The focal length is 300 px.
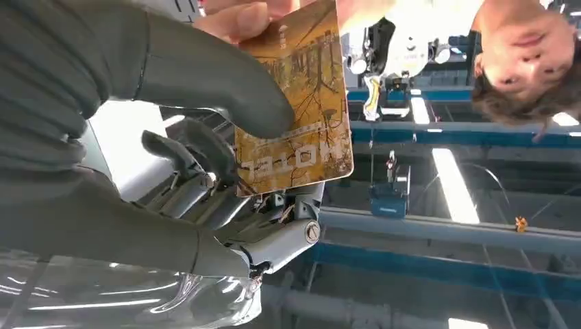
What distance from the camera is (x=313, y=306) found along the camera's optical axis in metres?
2.140

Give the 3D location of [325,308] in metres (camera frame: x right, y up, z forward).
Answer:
(0.248, -1.016, 2.113)

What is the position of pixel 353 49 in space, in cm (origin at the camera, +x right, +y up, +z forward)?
(38.9, 72.8, 183.6)

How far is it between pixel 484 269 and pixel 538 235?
54.5cm

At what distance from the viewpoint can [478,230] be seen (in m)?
2.263

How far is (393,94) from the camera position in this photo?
203.9 centimetres

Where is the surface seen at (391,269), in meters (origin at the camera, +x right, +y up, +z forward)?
(0.757, -0.777, 2.228)

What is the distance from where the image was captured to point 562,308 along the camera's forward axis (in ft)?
6.248

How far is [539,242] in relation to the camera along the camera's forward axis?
2139 mm

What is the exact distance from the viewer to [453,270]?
2069 mm

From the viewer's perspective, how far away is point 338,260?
236.6cm

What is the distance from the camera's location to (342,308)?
209.8cm

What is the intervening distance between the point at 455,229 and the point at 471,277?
1.272 feet

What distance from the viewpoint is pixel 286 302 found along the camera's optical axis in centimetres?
220.0
